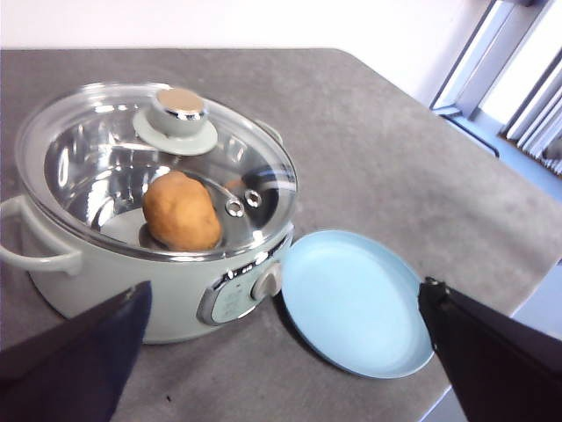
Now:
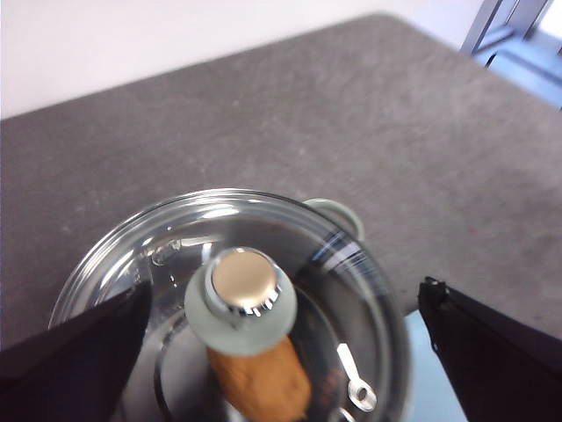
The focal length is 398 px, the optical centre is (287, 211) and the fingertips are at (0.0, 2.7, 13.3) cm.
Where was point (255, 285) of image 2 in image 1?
[187, 106]
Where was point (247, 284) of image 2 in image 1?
[182, 106]
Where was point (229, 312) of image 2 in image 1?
[166, 115]
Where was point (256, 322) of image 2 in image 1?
[183, 138]
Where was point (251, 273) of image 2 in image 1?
[186, 102]
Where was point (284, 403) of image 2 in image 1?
[198, 228]
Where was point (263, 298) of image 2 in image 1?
[192, 114]
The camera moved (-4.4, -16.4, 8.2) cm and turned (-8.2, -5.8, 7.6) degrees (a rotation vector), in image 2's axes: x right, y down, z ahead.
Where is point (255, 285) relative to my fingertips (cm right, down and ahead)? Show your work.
Same point in image 1: (187, 106)
Lens distortion: small
Corrected for the turn = (187, 106) rotated by (8.2, 5.8, -7.6) degrees = (208, 58)
Disparity in y = 58 − 285 = -227 px
Pixels from centre = 58 − 211 = -153 px
Depth = (focal length × move down − pixels from centre × move ahead) ÷ disparity = (398 × (-16.4) − (-153) × 8.2) ÷ (-227) = (-6527.2 − (-1254.6)) ÷ (-227) = -5272.6 ÷ (-227) = 23.2 cm
Right of the camera = (x − centre x) × depth ÷ focal length = (255 − 287) × 23.2 ÷ 398 = -1.9 cm
Down from the camera = (y − centre y) × depth ÷ focal length = (285 − 211) × 23.2 ÷ 398 = 4.3 cm
Offset = (right, down, depth) − fingertips = (-1.9, 4.3, 23.2) − (0.0, 2.7, 13.3) = (-1.9, 1.6, 9.9) cm
If I closed now, would that point be between the fingertips? no
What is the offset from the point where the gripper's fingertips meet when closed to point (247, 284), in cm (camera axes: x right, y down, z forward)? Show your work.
Same point in image 1: (182, 106)
Lens distortion: small
Corrected for the turn = (182, 106) rotated by (8.2, 5.8, -7.6) degrees = (203, 59)
Disparity in y = 59 − 284 = -225 px
Pixels from centre = 59 − 211 = -152 px
Depth = (focal length × move down − pixels from centre × move ahead) ÷ disparity = (398 × (-16.4) − (-152) × 8.2) ÷ (-225) = (-6527.2 − (-1246.4)) ÷ (-225) = -5280.8 ÷ (-225) = 23.5 cm
Right of the camera = (x − centre x) × depth ÷ focal length = (247 − 287) × 23.5 ÷ 398 = -2.4 cm
Down from the camera = (y − centre y) × depth ÷ focal length = (284 − 211) × 23.5 ÷ 398 = 4.3 cm
Offset = (right, down, depth) − fingertips = (-2.4, 4.3, 23.5) − (0.0, 2.7, 13.3) = (-2.4, 1.6, 10.2) cm
If I closed now, would that point be between the fingertips? no
